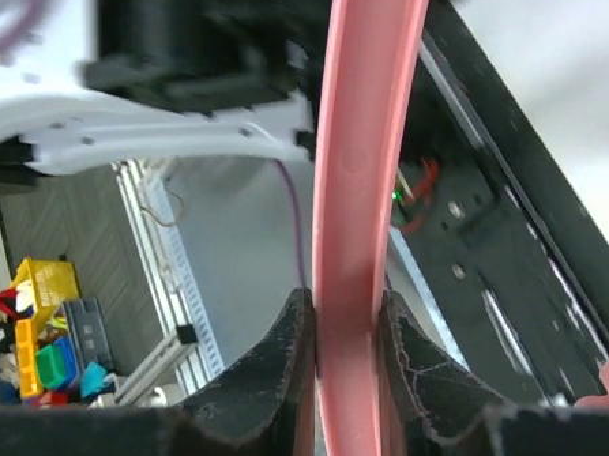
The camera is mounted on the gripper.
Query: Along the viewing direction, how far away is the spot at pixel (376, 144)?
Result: 0.111 m.
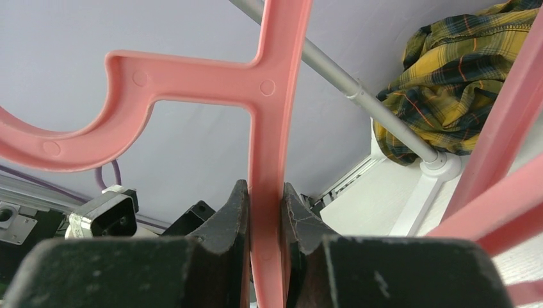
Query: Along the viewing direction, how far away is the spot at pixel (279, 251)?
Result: 0.129 m.
